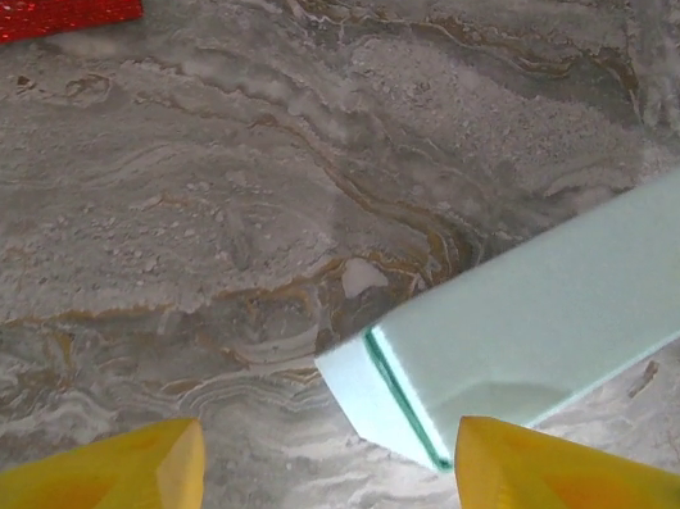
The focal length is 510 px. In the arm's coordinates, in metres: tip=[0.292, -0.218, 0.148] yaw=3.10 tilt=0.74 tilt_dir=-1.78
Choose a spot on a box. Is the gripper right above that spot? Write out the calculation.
Box: at (547, 309)
Where the gripper would land: (284, 424)
Error right in the image ≈ 0.063 m
Error up in the image ≈ 0.032 m
Image right, in the arm's axes = (cos(yaw), sin(yaw)) = (cos(3.10), sin(3.10)) = (-0.999, 0.042)
Image up, in the arm's axes = (-sin(yaw), cos(yaw)) = (-0.042, -0.999)
Move = error right × image right + error up × image up = 0.063 × (-0.999, 0.042) + 0.032 × (-0.042, -0.999) = (-0.064, -0.029) m
New position = tip + move = (0.292, -0.218) + (-0.064, -0.029) = (0.228, -0.247) m
Length of the move = √((-0.064)² + (-0.029)²) = 0.070 m
Lined up (within 0.02 m)? 0.070 ≥ 0.02, so no
